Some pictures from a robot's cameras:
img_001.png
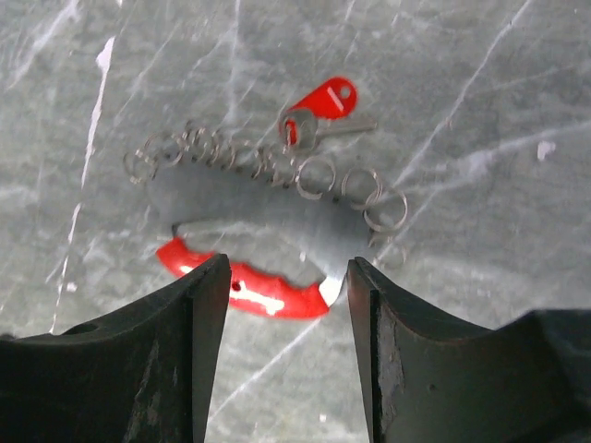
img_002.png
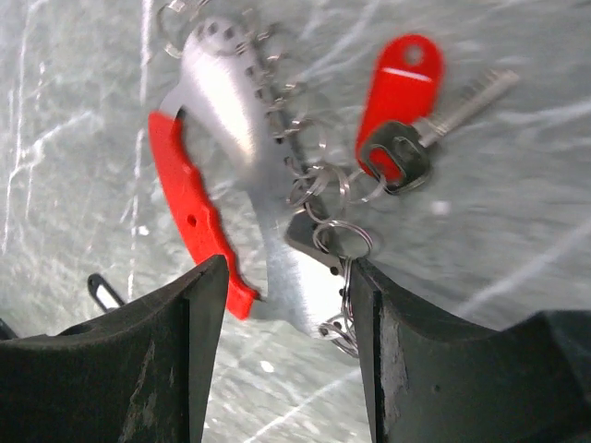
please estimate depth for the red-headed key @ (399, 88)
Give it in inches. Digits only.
5
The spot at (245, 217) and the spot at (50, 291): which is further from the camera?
spot at (50, 291)
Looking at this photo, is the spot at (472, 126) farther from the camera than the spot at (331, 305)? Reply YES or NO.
NO
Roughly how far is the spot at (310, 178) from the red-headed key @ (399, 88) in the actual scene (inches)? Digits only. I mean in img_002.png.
2
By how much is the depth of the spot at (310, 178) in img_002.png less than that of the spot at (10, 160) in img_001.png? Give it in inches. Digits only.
4
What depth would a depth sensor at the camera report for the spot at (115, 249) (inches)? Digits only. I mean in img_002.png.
10
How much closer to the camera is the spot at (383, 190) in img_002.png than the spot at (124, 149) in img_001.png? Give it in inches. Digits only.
4
